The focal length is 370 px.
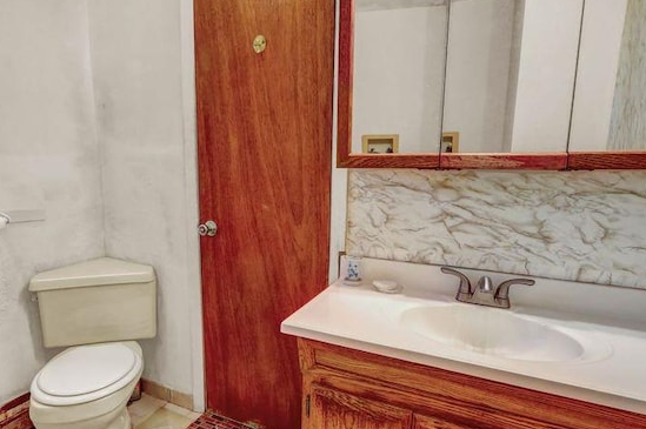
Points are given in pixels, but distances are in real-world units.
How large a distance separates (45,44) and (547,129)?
2.08 m

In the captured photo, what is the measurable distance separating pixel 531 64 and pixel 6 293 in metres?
2.22

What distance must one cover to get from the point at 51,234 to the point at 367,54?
5.48ft

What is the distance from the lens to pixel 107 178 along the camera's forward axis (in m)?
1.95

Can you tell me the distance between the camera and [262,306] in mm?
1636

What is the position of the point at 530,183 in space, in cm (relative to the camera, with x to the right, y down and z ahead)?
(66, -10, 122)

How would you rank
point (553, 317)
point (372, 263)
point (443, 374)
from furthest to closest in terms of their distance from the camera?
point (372, 263) > point (553, 317) > point (443, 374)

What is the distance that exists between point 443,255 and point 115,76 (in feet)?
5.72

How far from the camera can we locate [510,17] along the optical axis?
45.2 inches

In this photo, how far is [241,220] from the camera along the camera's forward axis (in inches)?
64.4

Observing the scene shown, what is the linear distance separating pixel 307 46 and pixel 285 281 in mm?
940

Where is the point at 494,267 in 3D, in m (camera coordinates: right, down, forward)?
(0.58, 0.18, 1.28)

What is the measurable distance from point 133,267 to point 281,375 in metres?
0.91

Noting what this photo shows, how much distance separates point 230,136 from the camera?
63.6 inches

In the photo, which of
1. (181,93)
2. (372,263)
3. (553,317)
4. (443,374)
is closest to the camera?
(443,374)

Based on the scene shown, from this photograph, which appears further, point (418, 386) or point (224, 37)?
point (224, 37)

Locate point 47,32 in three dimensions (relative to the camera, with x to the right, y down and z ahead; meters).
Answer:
(-1.27, -0.84, 1.71)

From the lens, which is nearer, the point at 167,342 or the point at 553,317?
the point at 553,317

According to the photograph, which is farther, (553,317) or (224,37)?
(224,37)

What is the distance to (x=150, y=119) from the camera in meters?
1.78

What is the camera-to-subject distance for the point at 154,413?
1854 millimetres

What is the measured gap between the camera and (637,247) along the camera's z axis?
44.4 inches

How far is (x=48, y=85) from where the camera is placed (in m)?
1.72
